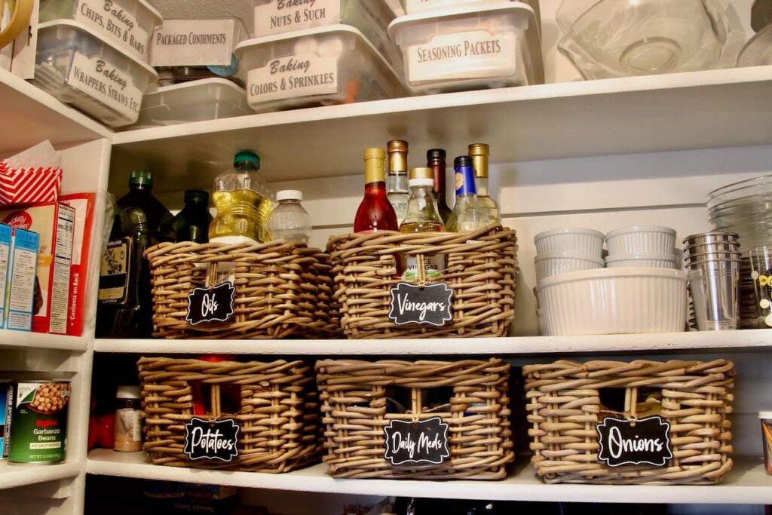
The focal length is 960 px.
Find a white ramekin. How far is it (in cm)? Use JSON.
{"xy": [614, 301], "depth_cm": 123.7}
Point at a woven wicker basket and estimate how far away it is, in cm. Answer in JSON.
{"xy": [586, 408], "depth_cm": 121.4}
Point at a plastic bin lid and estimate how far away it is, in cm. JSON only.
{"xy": [314, 32], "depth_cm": 136.8}
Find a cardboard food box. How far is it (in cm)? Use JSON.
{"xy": [81, 258], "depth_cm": 141.8}
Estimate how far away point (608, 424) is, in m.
1.20
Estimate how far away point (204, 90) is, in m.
1.51
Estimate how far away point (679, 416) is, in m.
1.20
